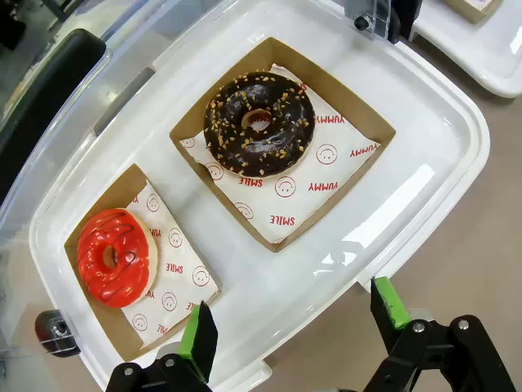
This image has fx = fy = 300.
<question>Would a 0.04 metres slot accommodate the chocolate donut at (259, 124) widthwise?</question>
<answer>Nope.</answer>
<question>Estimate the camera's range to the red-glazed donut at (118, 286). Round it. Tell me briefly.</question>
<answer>Close to 0.24 metres.</answer>
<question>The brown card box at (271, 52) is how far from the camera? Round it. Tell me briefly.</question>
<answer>About 0.24 metres.</answer>
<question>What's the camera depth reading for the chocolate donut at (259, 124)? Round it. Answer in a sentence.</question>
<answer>Its depth is about 0.24 metres.</answer>
